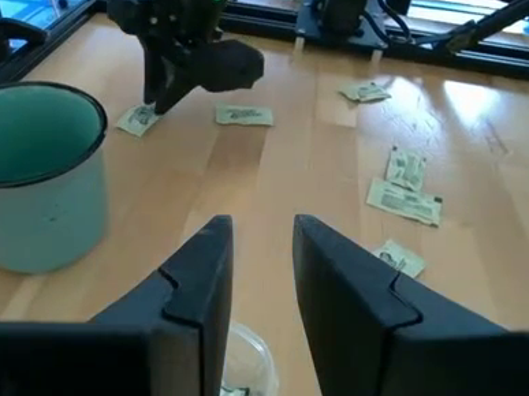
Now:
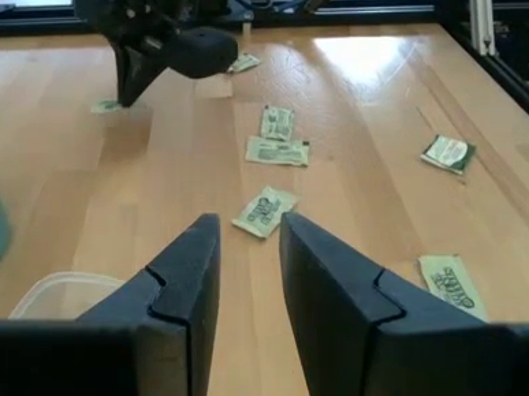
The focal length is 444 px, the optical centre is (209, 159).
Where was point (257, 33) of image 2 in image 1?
[385, 63]
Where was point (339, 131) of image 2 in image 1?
[477, 194]
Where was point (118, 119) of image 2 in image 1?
[232, 127]
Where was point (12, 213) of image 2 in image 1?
[110, 203]
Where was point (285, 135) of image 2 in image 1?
[413, 185]
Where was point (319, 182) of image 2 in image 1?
[451, 249]
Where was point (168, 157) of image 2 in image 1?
[281, 180]
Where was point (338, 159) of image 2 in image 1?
[475, 227]
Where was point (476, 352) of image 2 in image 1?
on the gripper
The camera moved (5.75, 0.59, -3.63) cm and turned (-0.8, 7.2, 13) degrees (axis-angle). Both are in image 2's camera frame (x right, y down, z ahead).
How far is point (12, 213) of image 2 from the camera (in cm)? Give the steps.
In image 1: (110, 203)
Lens distortion: small
With the camera's turn undone = (110, 203) rotated by (0.8, -7.2, -13) degrees = (63, 227)
Shift in x = 63 - 12 = 51 px
Pixels from centre = 63 - 209 = -146 px
Depth = (focal length · move right - pixels from centre · move ahead) / shift = (444 · 5.75 - (-146) · (-3.63)) / 51 = (2553 - 529.98) / 51 = 2023.02 / 51 = 39.7 cm
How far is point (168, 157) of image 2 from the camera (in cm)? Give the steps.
In image 1: (281, 180)
Lens distortion: small
With the camera's turn undone = (281, 180) rotated by (0.8, -7.2, -13) degrees = (227, 163)
Shift in x = 227 - 168 = 59 px
Pixels from centre = 227 - 209 = 18 px
Depth = (focal length · move right - pixels from centre · move ahead) / shift = (444 · 5.75 - 18 · (-3.63)) / 59 = (2553 - (-65.34)) / 59 = 2618.34 / 59 = 44.4 cm
